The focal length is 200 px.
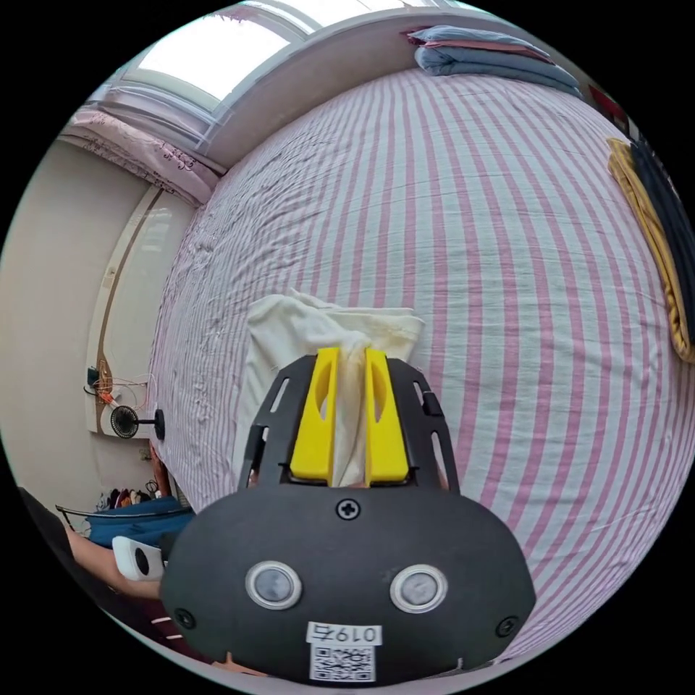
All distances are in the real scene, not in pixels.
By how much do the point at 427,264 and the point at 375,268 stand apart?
0.064 metres

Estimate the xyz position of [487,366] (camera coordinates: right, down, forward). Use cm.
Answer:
(12.6, 1.3, 16.0)

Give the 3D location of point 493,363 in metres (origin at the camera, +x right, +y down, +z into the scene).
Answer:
(0.130, 0.009, 0.157)

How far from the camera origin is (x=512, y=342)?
149mm

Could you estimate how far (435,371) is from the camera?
0.187 meters

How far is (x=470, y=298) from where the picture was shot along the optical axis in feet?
0.576

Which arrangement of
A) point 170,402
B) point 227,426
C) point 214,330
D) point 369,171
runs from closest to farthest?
point 369,171 < point 227,426 < point 214,330 < point 170,402

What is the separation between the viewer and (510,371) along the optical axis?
147 millimetres

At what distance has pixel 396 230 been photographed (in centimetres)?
22.6

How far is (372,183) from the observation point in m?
0.260

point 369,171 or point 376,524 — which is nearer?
point 376,524

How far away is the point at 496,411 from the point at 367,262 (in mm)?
220

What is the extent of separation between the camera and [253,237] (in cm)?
44.2

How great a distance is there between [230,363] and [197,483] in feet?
1.633

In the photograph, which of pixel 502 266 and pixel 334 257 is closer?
pixel 502 266

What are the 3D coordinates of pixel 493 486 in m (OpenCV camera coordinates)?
(0.132, 0.123, 0.134)

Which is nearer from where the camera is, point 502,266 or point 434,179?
point 502,266

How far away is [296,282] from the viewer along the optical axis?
0.309 meters

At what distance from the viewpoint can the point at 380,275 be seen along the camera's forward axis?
0.231 m

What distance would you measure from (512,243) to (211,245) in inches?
38.91

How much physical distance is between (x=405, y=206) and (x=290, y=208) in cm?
27.6

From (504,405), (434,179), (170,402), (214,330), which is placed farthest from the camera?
(170,402)

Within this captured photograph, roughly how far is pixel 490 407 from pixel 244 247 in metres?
0.617
